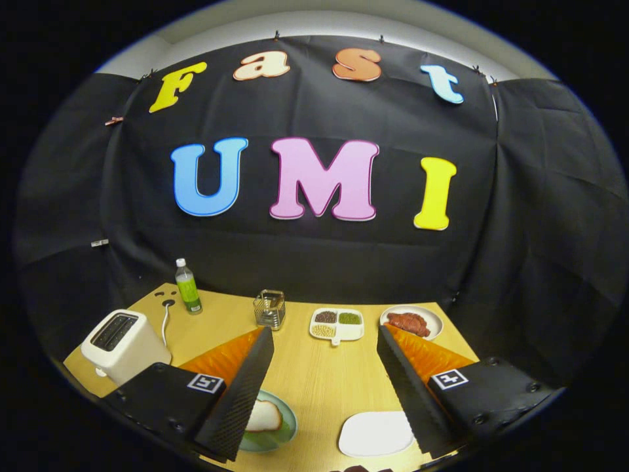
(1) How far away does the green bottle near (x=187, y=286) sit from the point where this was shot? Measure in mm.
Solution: 588
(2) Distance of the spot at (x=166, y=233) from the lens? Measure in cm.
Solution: 76.3
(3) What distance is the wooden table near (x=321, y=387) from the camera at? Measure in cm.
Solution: 36.1
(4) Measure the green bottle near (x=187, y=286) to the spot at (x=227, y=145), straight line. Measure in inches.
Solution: 22.5
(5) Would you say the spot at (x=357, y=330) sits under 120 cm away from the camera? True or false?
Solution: true
